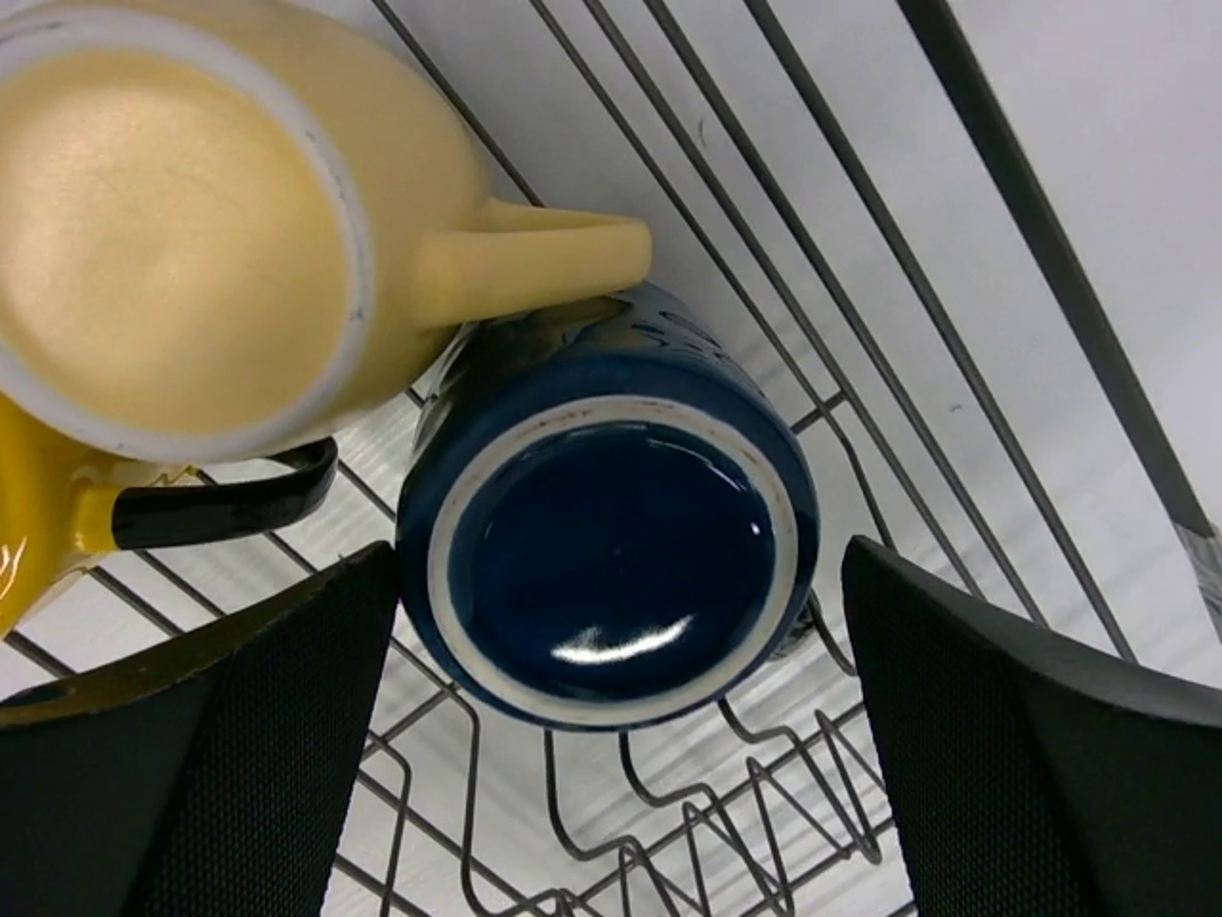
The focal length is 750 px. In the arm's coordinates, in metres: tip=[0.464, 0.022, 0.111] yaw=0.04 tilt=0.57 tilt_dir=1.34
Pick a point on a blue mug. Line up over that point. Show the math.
Blue mug: at (611, 545)
Going straight down, the gripper lands at: (612, 554)
Error right in the image: about -0.002 m
Error up in the image: about 0.006 m
Image right, in the arm's axes = (cos(yaw), sin(yaw)) = (cos(0.04), sin(0.04)) = (0.999, 0.040)
Image up, in the arm's axes = (-sin(yaw), cos(yaw)) = (-0.040, 0.999)
Move = error right * image right + error up * image up = -0.002 * (0.999, 0.040) + 0.006 * (-0.040, 0.999) = (-0.002, 0.006) m
Goal = tip + move = (0.464, 0.022) + (-0.002, 0.006) = (0.462, 0.028) m
Distance to move = sqrt((-0.002)^2 + 0.006^2) = 0.006 m
Lined up before the move (within 0.02 m)? 0.006 < 0.02, so yes
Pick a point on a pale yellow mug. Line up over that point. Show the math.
Pale yellow mug: at (182, 211)
Going straight down, the gripper lands at: (612, 554)
Error right in the image: about -0.059 m
Error up in the image: about 0.066 m
Image right, in the arm's axes = (cos(yaw), sin(yaw)) = (cos(0.04), sin(0.04)) = (0.999, 0.040)
Image up, in the arm's axes = (-sin(yaw), cos(yaw)) = (-0.040, 0.999)
Move = error right * image right + error up * image up = -0.059 * (0.999, 0.040) + 0.066 * (-0.040, 0.999) = (-0.062, 0.064) m
Goal = tip + move = (0.464, 0.022) + (-0.062, 0.064) = (0.402, 0.086) m
Distance to move = sqrt((-0.062)^2 + 0.064^2) = 0.089 m
Lined up before the move (within 0.02 m)? 0.089 >= 0.02, so no
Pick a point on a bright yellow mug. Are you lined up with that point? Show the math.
Bright yellow mug: at (29, 524)
Going straight down, the gripper lands at: (612, 554)
Error right in the image: about -0.099 m
Error up in the image: about 0.017 m
Image right, in the arm's axes = (cos(yaw), sin(yaw)) = (cos(0.04), sin(0.04)) = (0.999, 0.040)
Image up, in the arm's axes = (-sin(yaw), cos(yaw)) = (-0.040, 0.999)
Move = error right * image right + error up * image up = -0.099 * (0.999, 0.040) + 0.017 * (-0.040, 0.999) = (-0.100, 0.013) m
Goal = tip + move = (0.464, 0.022) + (-0.100, 0.013) = (0.364, 0.035) m
Distance to move = sqrt((-0.100)^2 + 0.013^2) = 0.101 m
Lined up (within 0.02 m)? 0.101 >= 0.02, so no
